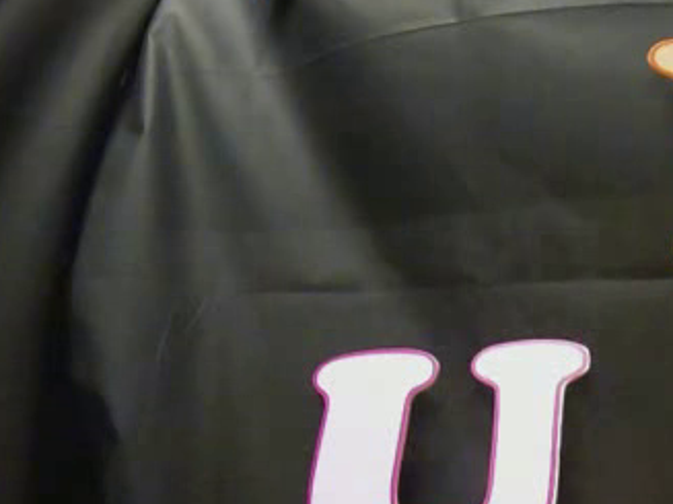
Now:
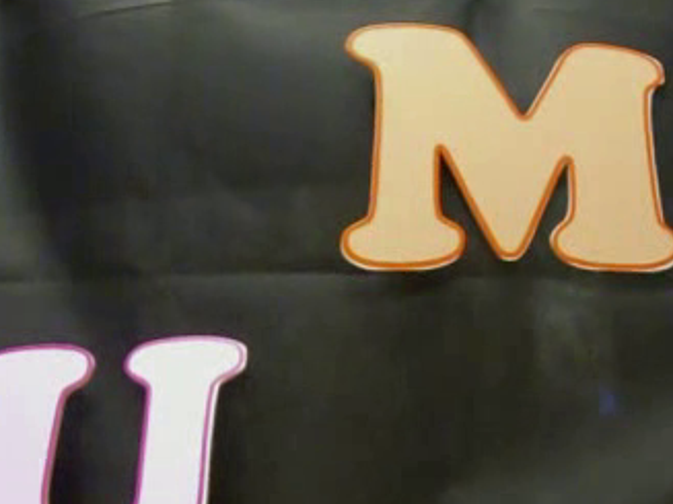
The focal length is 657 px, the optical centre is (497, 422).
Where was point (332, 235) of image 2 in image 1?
[666, 243]
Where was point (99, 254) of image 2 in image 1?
[433, 264]
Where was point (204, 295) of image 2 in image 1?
[542, 301]
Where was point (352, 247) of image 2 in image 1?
out of view
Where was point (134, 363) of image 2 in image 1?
[480, 365]
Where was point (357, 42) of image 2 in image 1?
[658, 56]
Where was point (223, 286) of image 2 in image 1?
[559, 293]
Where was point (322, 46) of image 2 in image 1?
[622, 60]
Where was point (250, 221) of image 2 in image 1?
[581, 230]
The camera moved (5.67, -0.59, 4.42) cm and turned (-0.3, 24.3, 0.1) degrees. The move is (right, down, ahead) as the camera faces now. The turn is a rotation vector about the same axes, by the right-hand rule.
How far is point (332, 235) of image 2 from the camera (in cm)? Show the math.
Match in image 1: (666, 243)
Lens distortion: too large to triangulate
Depth ≈ 61.7 cm
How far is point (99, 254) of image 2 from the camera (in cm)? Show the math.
Match in image 1: (433, 264)
Lens distortion: too large to triangulate
Depth ≈ 56.1 cm
